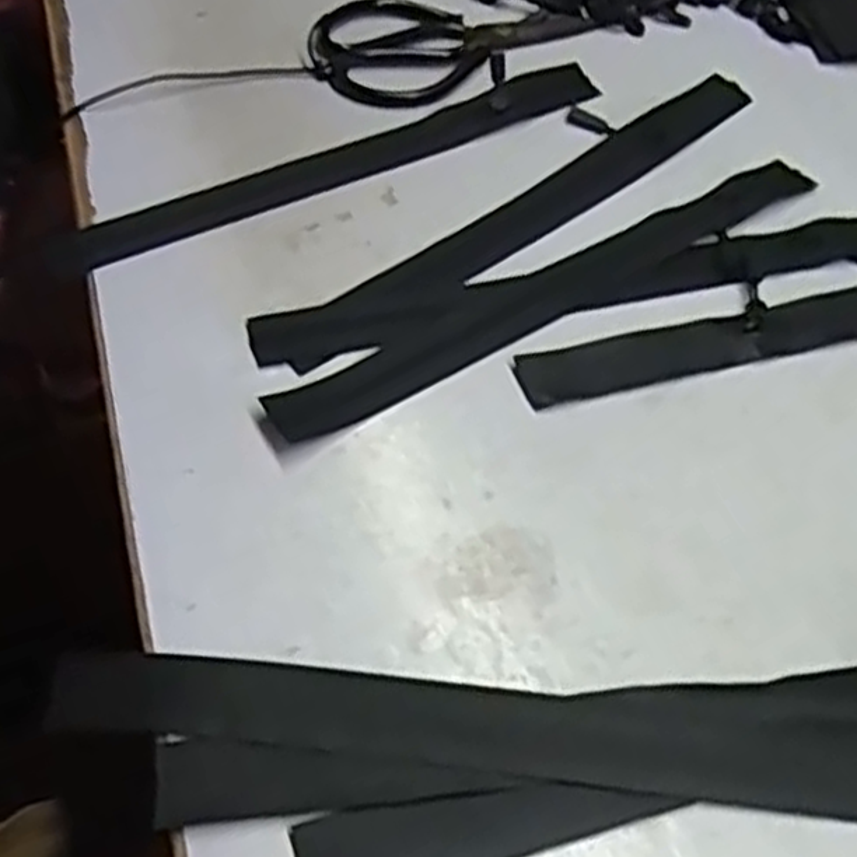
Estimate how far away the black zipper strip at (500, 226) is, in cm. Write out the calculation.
Opposite edges: (255, 361), (748, 101)
Real span: about 30.8 cm
Span in the image = sqrt((748 - 255)^2 + (361 - 101)^2) = 557 px
Focal length: about 1040 px
Distance = focal length * real span / span in the image = 1040 * 30.8 / 557 = 57.5 cm
